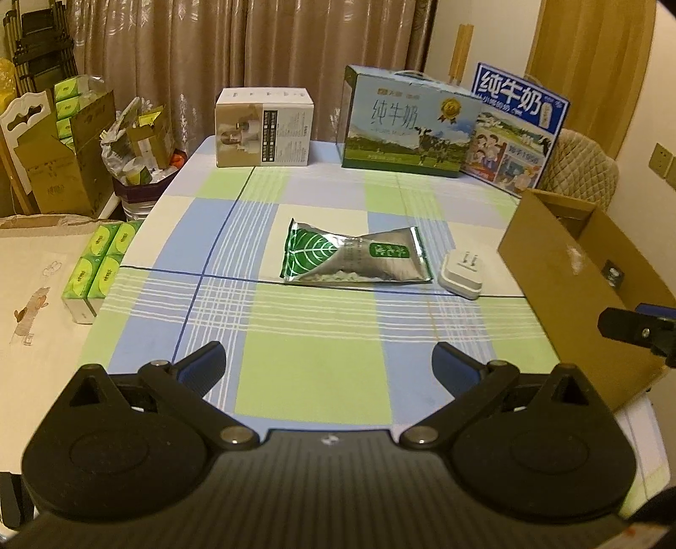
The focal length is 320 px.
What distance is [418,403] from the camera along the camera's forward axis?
0.946 ft

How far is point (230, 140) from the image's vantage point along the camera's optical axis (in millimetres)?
526

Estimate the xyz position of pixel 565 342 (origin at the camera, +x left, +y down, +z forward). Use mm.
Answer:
(-308, 95, 327)

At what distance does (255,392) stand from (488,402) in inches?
9.82

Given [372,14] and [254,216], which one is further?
[372,14]

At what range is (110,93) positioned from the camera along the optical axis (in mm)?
851

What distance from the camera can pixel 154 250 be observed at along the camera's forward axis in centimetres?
39.0

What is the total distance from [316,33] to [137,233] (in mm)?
1266

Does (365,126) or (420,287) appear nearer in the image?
(420,287)

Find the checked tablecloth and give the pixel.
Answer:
[321, 363]

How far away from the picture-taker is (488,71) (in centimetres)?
52.4

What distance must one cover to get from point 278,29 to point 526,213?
1316 mm

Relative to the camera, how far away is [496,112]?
0.569 meters

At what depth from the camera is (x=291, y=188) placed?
21.15 inches

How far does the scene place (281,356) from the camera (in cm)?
31.2

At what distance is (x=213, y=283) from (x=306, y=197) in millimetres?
232

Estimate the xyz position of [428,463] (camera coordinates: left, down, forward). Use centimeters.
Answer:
(-1.9, 3.8, 5.1)

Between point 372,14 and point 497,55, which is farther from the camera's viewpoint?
point 372,14
